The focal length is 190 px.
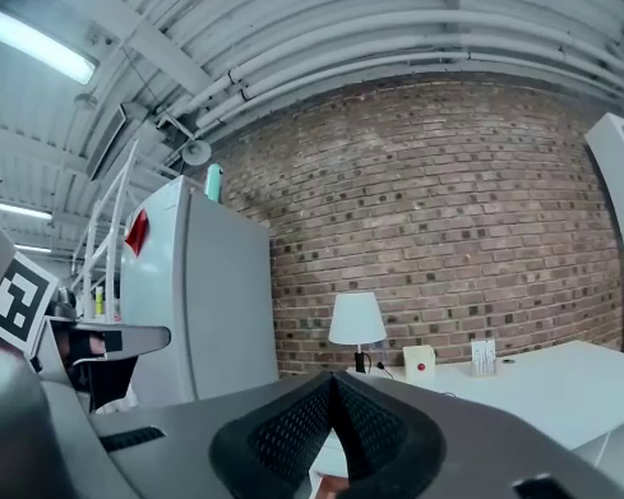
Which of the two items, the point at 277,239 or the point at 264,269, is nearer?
the point at 264,269

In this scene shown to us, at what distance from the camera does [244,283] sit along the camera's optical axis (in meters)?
0.76

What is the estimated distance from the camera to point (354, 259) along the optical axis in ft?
2.81

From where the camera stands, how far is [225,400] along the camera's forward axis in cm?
6.5

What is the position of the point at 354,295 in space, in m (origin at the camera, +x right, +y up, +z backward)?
(0.135, -0.148, -0.590)

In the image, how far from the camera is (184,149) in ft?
2.60

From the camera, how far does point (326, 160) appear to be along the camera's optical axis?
39.74 inches

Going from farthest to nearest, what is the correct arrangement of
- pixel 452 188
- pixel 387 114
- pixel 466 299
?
pixel 387 114, pixel 452 188, pixel 466 299

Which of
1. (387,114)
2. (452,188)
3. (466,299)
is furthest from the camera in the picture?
(387,114)

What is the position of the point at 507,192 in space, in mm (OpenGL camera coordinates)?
(877, 305, -611)

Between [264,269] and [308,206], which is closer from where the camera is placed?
[264,269]

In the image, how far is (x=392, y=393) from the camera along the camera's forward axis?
66mm

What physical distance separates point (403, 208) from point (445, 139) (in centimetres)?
44.8

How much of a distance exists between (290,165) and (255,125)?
544 mm

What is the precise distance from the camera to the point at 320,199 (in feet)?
3.21

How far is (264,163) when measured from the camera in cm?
118.3

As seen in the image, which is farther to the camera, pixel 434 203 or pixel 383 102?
pixel 383 102

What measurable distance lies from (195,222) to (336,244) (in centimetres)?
58.6

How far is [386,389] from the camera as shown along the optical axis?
70 millimetres

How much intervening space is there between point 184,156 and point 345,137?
0.81 m

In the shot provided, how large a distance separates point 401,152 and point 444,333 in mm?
877

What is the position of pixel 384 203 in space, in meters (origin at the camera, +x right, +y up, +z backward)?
(0.331, 0.220, -0.843)

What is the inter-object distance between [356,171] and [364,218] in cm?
25.8
